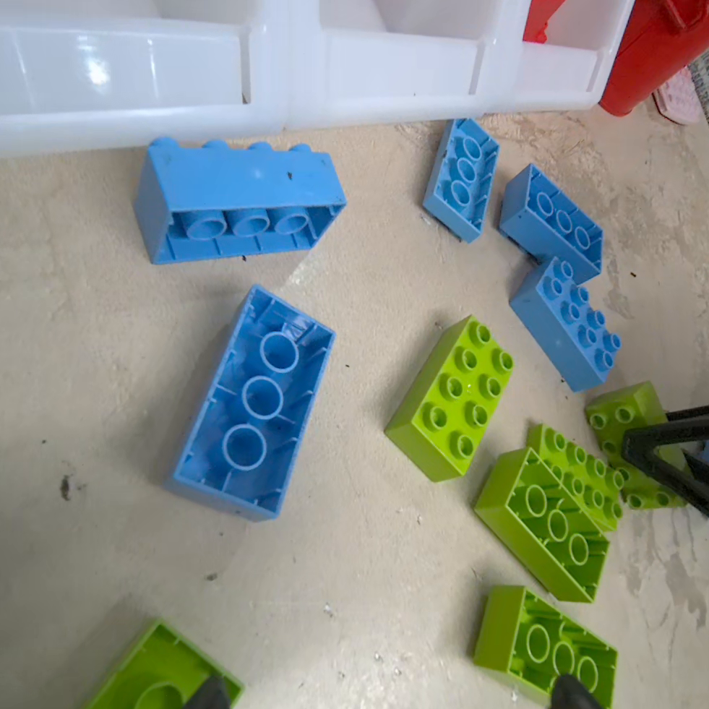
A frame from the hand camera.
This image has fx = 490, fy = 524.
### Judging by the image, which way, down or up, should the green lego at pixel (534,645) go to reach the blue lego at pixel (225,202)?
up

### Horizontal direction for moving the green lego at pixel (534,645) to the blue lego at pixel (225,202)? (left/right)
left

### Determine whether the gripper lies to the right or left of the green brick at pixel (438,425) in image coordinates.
left

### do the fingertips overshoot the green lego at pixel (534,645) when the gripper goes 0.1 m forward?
yes

